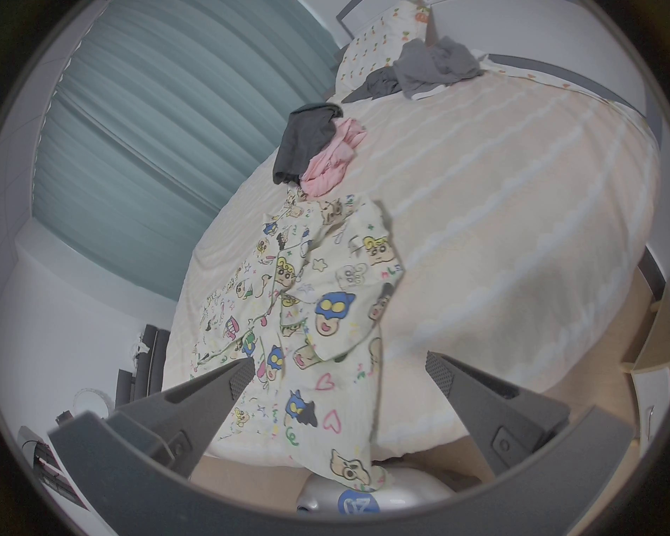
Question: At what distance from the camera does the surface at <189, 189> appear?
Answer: It's 125.8 centimeters away.

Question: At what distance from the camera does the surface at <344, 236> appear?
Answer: It's 23.8 centimeters away.

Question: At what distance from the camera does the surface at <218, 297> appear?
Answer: It's 46.1 centimeters away.

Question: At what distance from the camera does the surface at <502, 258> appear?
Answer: It's 13.5 centimeters away.

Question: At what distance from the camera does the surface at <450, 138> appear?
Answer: It's 22.8 centimeters away.

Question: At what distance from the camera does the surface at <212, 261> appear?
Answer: It's 72.4 centimeters away.

